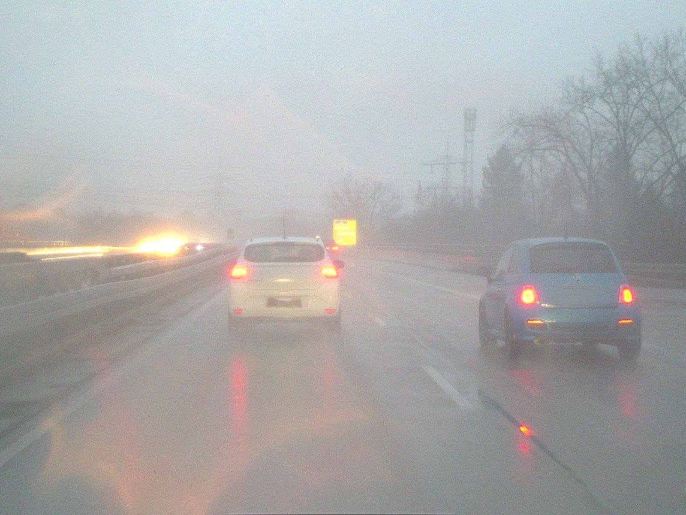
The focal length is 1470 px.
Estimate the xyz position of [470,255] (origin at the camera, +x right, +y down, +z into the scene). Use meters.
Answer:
(1.46, -0.02, 16.70)

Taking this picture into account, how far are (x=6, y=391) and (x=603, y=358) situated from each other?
672 centimetres

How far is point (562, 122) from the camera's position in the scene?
652 inches

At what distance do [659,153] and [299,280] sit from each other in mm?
6214

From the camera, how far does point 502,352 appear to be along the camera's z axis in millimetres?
16675

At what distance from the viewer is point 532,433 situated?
16.6m

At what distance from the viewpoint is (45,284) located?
63.1 feet

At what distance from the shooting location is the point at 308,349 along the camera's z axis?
20.9 meters

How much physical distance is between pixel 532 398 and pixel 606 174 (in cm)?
266

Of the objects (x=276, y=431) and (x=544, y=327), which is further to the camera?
(x=276, y=431)

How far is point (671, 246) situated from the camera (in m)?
16.8

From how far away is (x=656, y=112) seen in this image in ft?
54.1

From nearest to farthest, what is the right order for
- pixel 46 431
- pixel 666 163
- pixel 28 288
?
1. pixel 46 431
2. pixel 666 163
3. pixel 28 288

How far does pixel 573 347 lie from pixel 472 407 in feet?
4.33

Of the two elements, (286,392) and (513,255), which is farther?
(286,392)

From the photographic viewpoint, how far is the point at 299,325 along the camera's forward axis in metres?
20.9

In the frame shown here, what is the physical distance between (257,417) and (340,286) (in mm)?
2200

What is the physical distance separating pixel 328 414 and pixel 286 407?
60 cm

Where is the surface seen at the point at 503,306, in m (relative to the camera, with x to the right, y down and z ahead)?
(1.84, 0.56, 16.83)

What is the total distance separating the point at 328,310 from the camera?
2102cm

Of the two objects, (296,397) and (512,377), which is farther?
(296,397)

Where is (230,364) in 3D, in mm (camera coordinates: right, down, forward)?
(-1605, 1521, 20998)

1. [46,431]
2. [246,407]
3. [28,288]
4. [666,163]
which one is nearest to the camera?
[46,431]
